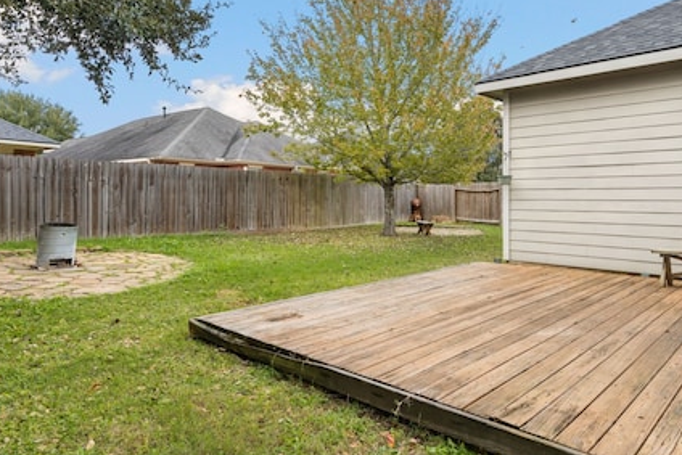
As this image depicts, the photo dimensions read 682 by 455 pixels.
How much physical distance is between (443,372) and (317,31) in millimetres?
9915

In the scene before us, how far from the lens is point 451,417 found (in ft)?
6.96

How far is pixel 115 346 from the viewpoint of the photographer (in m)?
3.47

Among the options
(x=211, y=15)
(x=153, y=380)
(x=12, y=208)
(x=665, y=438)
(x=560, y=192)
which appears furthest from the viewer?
(x=12, y=208)

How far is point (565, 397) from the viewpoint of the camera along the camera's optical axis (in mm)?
2189

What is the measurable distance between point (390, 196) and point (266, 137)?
388 inches

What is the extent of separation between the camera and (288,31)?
11.0 meters

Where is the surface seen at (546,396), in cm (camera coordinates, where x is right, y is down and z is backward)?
(98, 80, -221)

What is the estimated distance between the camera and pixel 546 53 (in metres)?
6.44

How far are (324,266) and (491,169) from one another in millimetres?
23168

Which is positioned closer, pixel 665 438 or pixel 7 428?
pixel 665 438

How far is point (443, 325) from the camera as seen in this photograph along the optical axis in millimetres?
3429

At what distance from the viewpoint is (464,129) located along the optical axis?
34.8ft

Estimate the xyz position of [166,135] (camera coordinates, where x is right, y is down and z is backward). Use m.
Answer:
(-6.76, -3.63, -18.26)

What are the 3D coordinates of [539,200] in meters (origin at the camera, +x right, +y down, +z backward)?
(2.78, -0.39, -6.29)

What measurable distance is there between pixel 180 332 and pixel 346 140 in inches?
309

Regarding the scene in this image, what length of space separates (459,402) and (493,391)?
216 millimetres

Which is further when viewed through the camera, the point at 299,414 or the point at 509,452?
the point at 299,414

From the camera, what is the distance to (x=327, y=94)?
10.7 m

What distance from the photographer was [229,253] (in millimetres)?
8288

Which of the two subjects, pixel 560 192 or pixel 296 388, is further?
pixel 560 192

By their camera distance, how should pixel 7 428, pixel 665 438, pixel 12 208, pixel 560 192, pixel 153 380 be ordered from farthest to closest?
pixel 12 208 → pixel 560 192 → pixel 153 380 → pixel 7 428 → pixel 665 438

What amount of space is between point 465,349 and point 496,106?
944cm
